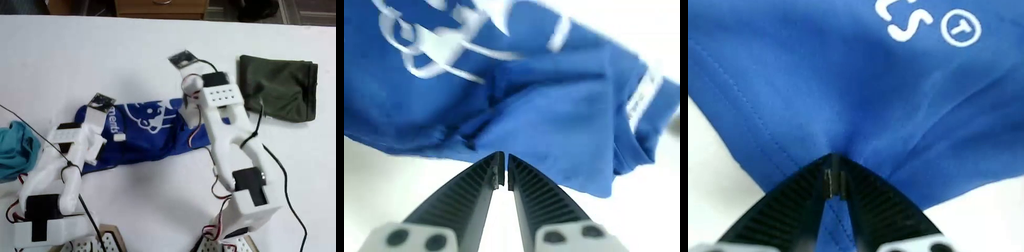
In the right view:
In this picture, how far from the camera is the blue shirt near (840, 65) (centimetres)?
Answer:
about 12.5 centimetres
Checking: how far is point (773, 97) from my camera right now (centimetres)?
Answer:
about 12.3 centimetres
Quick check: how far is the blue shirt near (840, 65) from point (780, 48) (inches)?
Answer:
about 1.1 inches
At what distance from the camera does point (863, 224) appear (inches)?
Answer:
about 3.5 inches
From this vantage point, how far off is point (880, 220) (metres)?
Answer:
about 0.089 metres
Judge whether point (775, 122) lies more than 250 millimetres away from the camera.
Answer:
no
